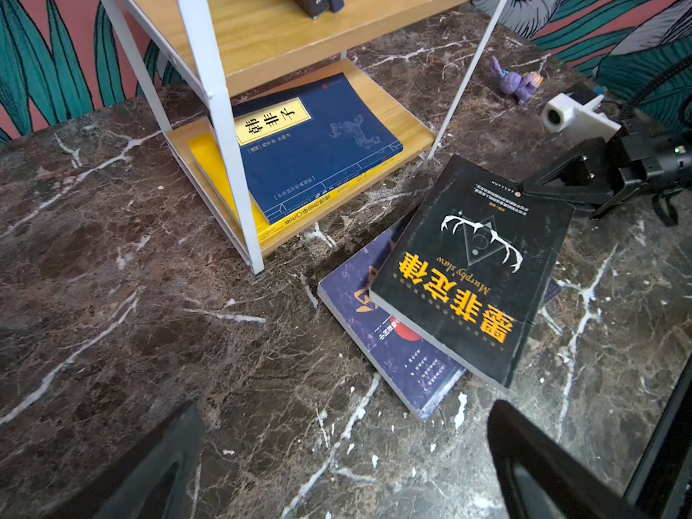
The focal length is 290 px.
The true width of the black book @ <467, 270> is 15 centimetres.
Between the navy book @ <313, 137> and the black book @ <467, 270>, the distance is 22 centimetres.
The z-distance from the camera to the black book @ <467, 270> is 29 centimetres.
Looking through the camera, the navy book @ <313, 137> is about 34 centimetres away.
